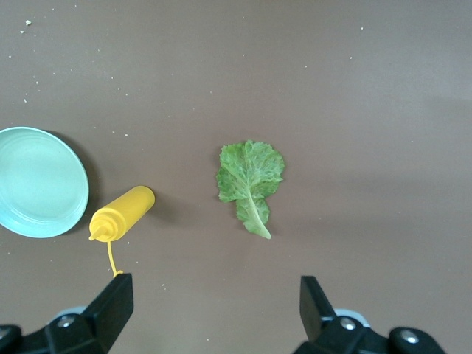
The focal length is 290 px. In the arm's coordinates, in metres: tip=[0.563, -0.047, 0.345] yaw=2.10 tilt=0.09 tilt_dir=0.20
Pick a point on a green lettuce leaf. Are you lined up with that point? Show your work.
Green lettuce leaf: pixel (248, 176)
Where the gripper would land: (234, 175)
Offset right in the image ≈ 0.022 m
Offset up in the image ≈ -0.001 m
Image right, in the arm's axes = (cos(yaw), sin(yaw)) = (cos(2.10), sin(2.10)) = (-0.505, 0.863)
Image up, in the arm's axes = (-sin(yaw), cos(yaw)) = (-0.863, -0.505)
Move = offset right * image right + offset up * image up = 0.022 * (-0.505, 0.863) + (-0.001) * (-0.863, -0.505) = (-0.010, 0.019) m
New position = tip + move = (0.563, -0.047) + (-0.010, 0.019) = (0.553, -0.028) m
Distance to move = sqrt((-0.010)^2 + 0.019^2) = 0.021 m
Lined up (within 0.02 m)? 0.021 >= 0.02, so no
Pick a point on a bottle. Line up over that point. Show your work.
Bottle: pixel (112, 220)
Where the gripper would land: (234, 175)
Offset right in the image ≈ -0.157 m
Offset up in the image ≈ -0.035 m
Image right, in the arm's axes = (cos(yaw), sin(yaw)) = (cos(2.10), sin(2.10)) = (-0.505, 0.863)
Image up, in the arm's axes = (-sin(yaw), cos(yaw)) = (-0.863, -0.505)
Move = offset right * image right + offset up * image up = -0.157 * (-0.505, 0.863) + (-0.035) * (-0.863, -0.505) = (0.109, -0.118) m
New position = tip + move = (0.563, -0.047) + (0.109, -0.118) = (0.672, -0.165) m
Distance to move = sqrt(0.109^2 + (-0.118)^2) = 0.161 m
Lined up before the move (within 0.02 m)? 0.161 >= 0.02, so no
